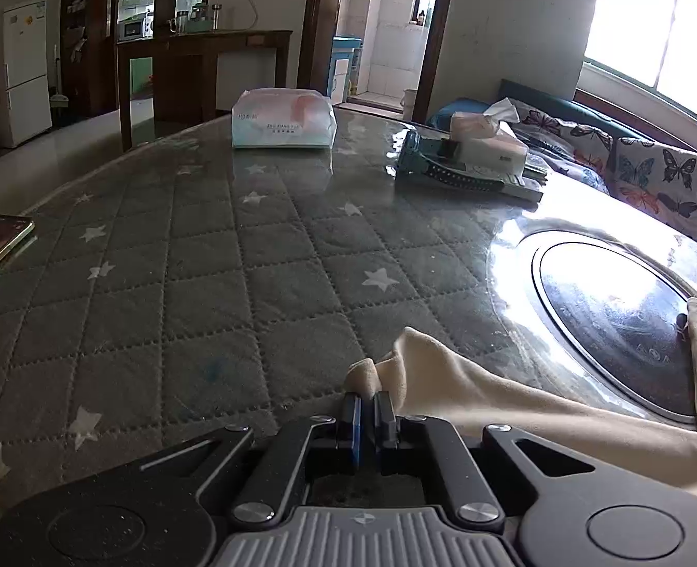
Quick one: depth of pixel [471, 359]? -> 210 mm
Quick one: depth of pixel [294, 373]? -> 190 mm
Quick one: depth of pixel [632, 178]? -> 1515 mm
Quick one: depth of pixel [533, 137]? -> 1591 mm
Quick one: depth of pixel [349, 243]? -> 290 mm
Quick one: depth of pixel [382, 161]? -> 442 mm
